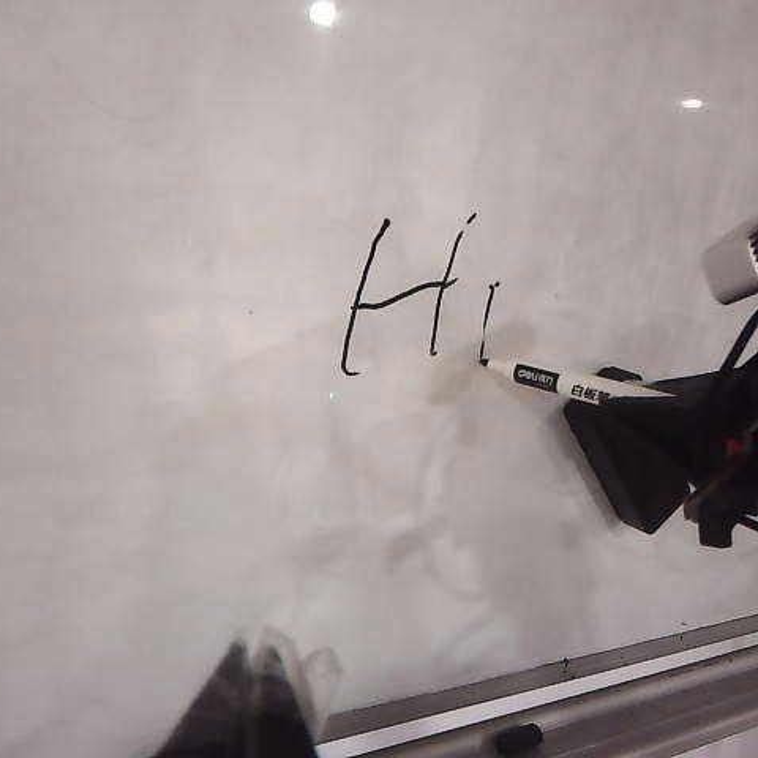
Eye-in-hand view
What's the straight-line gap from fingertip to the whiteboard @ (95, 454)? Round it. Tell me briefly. 28 centimeters away.
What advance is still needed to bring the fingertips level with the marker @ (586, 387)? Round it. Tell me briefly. About 27 centimeters along the axis.
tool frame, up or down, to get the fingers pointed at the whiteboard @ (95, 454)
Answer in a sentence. It's down.
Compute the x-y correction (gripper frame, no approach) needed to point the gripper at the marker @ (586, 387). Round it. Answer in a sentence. Go 15 centimeters right and 11 centimeters down.
